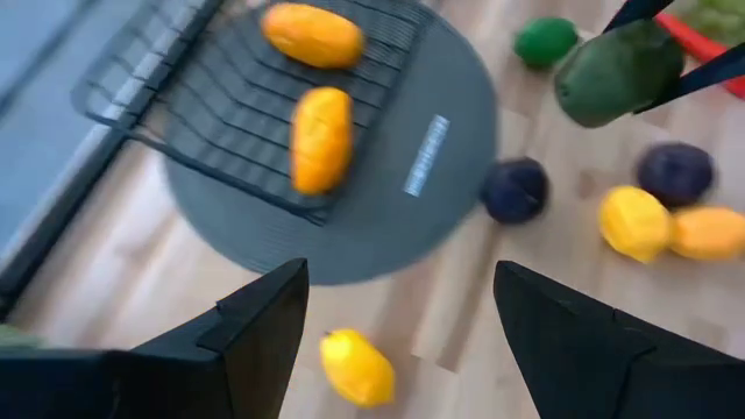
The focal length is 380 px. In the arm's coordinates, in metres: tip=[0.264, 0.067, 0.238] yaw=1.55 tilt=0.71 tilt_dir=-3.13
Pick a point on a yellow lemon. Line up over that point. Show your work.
Yellow lemon: at (356, 367)
Spot straight below the gripper: (395, 330)
Gap right in the image ≈ -0.032 m
Gap up in the image ≈ -0.030 m
Image right, in the arm's axes = (cos(yaw), sin(yaw)) = (cos(1.55), sin(1.55)) = (0.021, 1.000)
Image up, in the arm's axes = (-sin(yaw), cos(yaw)) = (-1.000, 0.021)
Move = gap right * image right + gap up * image up = -0.032 * (0.021, 1.000) + (-0.030) * (-1.000, 0.021) = (0.029, -0.033) m
Goal = tip + move = (0.264, 0.067) + (0.029, -0.033) = (0.293, 0.034) m
Length of the move = sqrt(0.029^2 + (-0.033)^2) = 0.044 m
Lined up before the move (within 0.02 m)? 0.044 >= 0.02, so no
